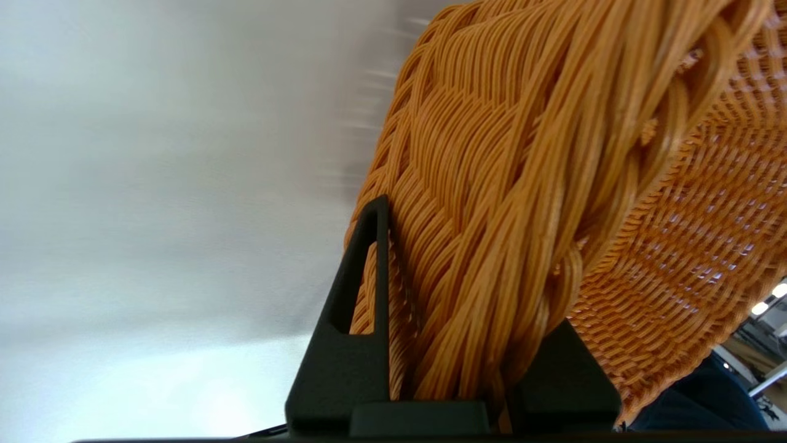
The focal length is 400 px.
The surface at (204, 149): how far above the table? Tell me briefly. It's 0.0 centimeters up.
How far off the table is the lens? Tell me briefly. It's 13.0 centimeters up.
